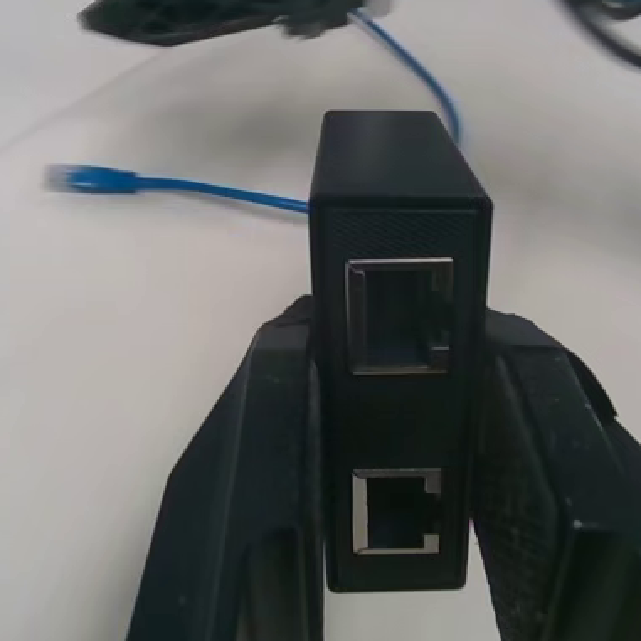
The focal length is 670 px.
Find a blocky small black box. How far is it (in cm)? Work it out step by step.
Location: (399, 283)
Opposite edges: (315, 351), (482, 351)
Size in the image = 482 - 315 = 167 px
Real size ≈ 1.9 cm
Distance from the camera = focal length × real size / size in the image = 670 × 1.9 / 167 = 7.6 cm
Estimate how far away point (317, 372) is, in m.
0.078
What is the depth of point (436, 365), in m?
0.077
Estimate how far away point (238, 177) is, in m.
0.318
